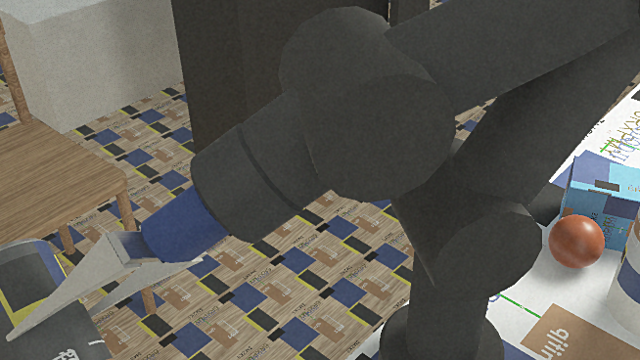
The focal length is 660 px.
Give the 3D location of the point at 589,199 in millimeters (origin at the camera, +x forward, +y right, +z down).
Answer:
(718, 302, 21)

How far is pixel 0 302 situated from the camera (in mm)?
444

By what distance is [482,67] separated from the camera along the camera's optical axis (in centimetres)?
38.7

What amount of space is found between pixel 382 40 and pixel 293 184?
3.99 inches

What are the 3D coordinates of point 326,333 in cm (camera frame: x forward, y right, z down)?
(176.7, 1.7, 41.3)

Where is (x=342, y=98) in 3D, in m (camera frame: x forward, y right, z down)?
(0.356, 0.012, -0.044)

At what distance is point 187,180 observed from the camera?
232.2 cm

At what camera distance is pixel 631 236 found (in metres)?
0.623

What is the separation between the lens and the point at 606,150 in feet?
2.980

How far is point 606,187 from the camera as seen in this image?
717mm

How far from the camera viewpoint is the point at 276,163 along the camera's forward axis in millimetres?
397

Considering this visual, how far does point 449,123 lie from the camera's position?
38.5cm

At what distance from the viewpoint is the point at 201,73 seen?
2.127 metres
